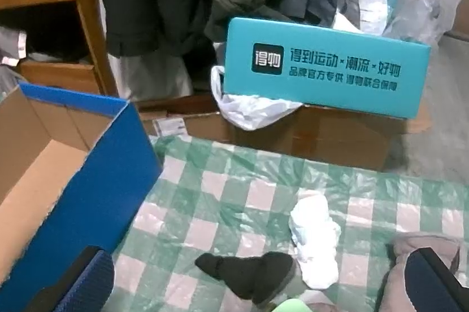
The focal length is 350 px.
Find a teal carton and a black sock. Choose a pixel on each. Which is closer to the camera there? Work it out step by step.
Teal carton: pixel (326, 67), depth ≈ 55.5 cm
Black sock: pixel (252, 273), depth ≈ 31.1 cm
Depths: 31.1 < 55.5
Closer to the camera: black sock
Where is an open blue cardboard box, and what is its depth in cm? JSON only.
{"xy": [9, 206], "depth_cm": 38.9}
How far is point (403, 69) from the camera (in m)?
0.535
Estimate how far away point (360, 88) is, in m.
0.562
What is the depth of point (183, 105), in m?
0.877
